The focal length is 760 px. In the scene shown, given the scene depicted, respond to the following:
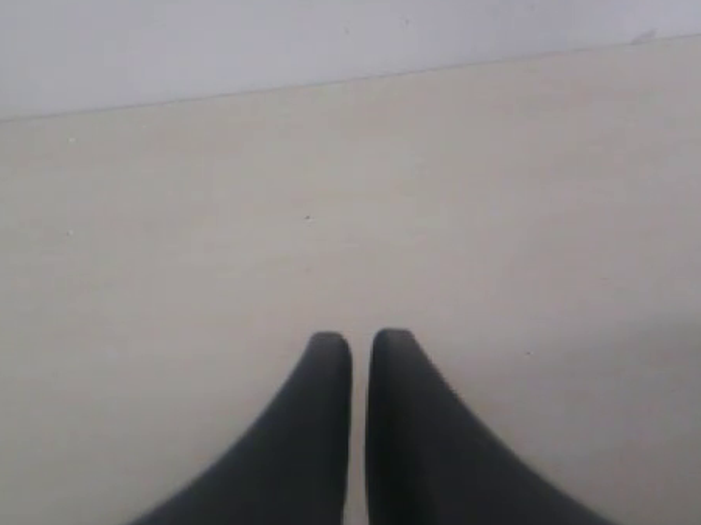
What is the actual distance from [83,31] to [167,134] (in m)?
0.112

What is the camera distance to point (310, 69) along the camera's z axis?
689mm

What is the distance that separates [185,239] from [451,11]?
34.1 cm

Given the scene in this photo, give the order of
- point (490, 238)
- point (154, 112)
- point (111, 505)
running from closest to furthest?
point (111, 505)
point (490, 238)
point (154, 112)

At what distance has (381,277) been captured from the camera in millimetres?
453

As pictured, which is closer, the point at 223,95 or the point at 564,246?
the point at 564,246

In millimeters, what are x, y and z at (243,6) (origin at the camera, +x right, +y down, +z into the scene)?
(-92, -219, 646)

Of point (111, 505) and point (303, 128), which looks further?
point (303, 128)

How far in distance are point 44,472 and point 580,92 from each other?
1.639 feet

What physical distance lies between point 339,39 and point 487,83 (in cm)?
13.8

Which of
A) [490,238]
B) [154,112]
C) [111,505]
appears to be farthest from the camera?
[154,112]

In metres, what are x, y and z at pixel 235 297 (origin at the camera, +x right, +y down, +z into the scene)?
(-0.068, 0.020, 0.452)

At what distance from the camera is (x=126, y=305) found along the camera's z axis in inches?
17.93

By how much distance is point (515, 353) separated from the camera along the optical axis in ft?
1.282

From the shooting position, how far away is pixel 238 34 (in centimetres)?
66.2

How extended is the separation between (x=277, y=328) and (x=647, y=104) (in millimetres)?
372

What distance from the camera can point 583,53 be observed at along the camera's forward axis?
71.2cm

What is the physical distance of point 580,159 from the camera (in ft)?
1.797

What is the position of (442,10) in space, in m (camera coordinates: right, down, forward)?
(0.083, -0.228, 0.679)

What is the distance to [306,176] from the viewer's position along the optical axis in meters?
0.560

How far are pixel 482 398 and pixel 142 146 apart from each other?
383mm

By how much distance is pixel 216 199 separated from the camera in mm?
545

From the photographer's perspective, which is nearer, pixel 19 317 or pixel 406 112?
pixel 19 317
